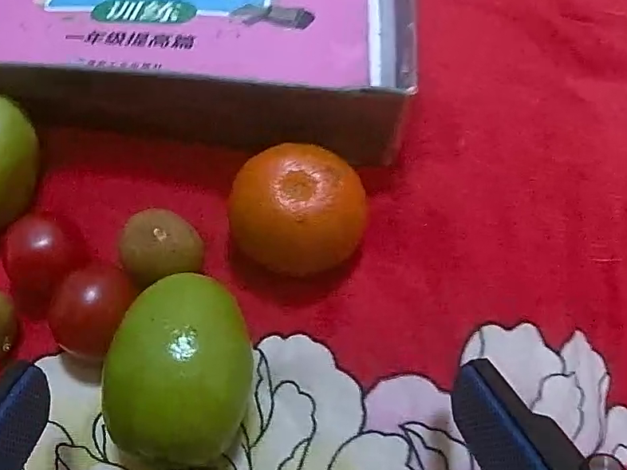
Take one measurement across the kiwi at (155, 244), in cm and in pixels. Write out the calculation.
Real span ≈ 2.4 cm
Edges: (119, 255), (198, 233)
Apparent span = √((198 - 119)² + (255 - 233)²) = 82 px
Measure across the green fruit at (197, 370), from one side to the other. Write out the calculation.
Real span ≈ 3.8 cm
Edges: (105, 363), (253, 375)
Apparent span = √((253 - 105)² + (375 - 363)²) = 148 px
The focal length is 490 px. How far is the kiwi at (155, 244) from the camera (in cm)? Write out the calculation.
Depth = focal length · real span / apparent span = 490 · 2.4 / 82 = 14.3 cm
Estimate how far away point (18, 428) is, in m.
0.090
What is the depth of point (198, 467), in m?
0.125
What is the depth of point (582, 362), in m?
0.135
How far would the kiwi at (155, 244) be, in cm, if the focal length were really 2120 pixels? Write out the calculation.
Depth = focal length · real span / apparent span = 2120 · 2.4 / 82 = 62.0 cm
